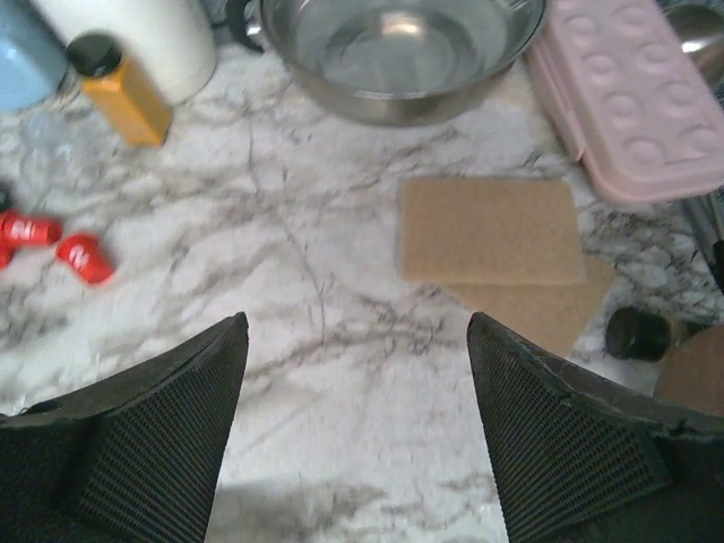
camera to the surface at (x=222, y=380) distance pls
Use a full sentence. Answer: Seen from the camera, the surface at (x=222, y=380) lies at a depth of 120 mm.
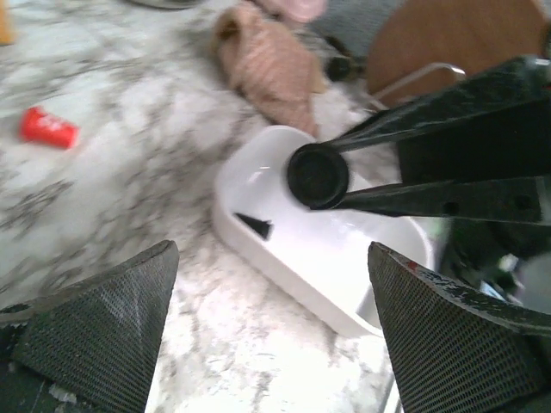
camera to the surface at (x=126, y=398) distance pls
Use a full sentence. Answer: Seen from the camera, the surface at (x=126, y=398) lies at a depth of 101 mm.
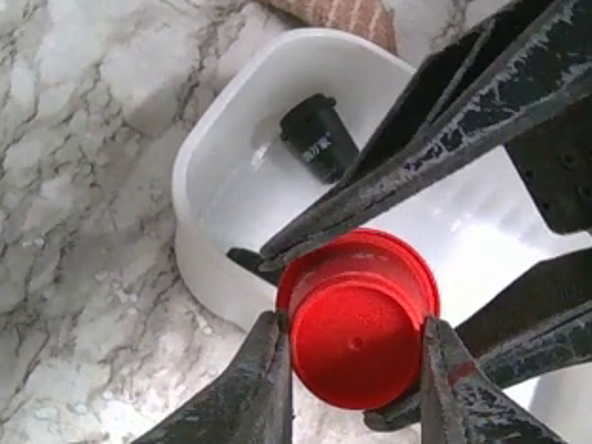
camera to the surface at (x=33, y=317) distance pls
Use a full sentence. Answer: Seen from the camera, the surface at (x=33, y=317) lies at a depth of 336 mm.
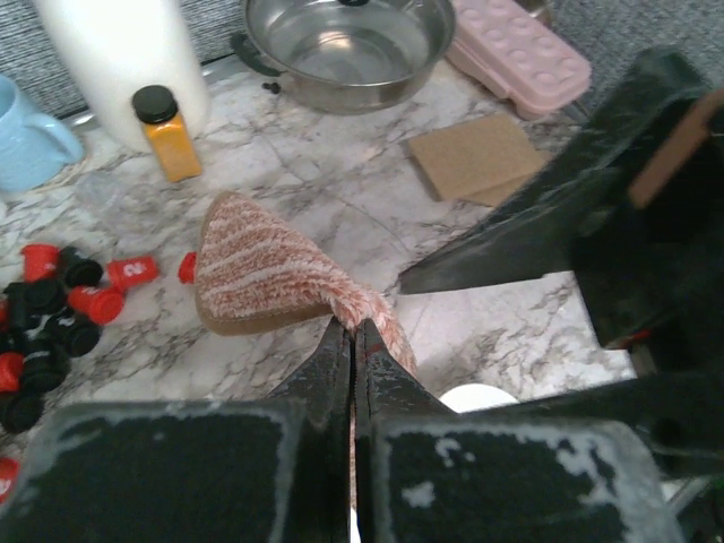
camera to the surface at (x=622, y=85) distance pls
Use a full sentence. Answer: Seen from the camera, the surface at (x=622, y=85) lies at a depth of 134 mm.
